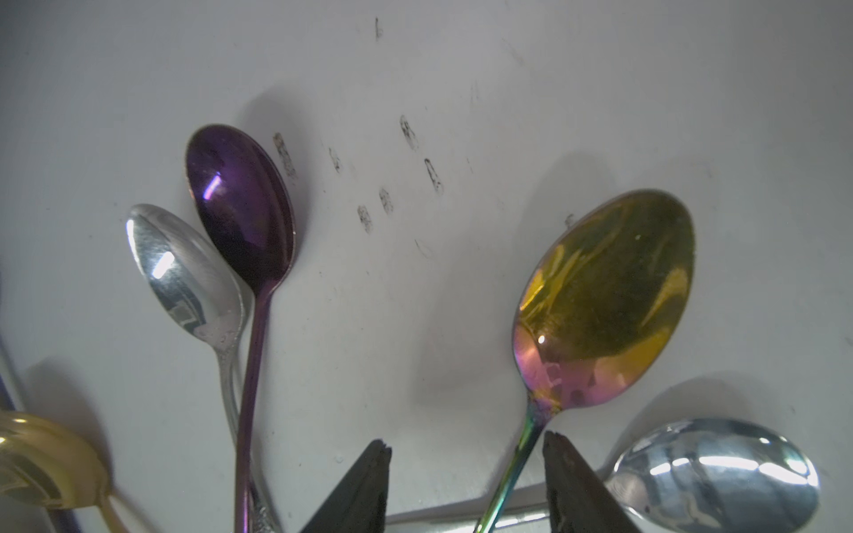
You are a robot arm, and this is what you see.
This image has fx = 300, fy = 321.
The arm must reach the gold spoon at 602,304, starting from the silver spoon at 182,265; which direction across the image is that, right or left?
Answer: Right.
Which side of the frame, left or right, would you cut away to lose the gold spoon at 602,304 while keeping the silver spoon at 182,265?
Answer: Right.
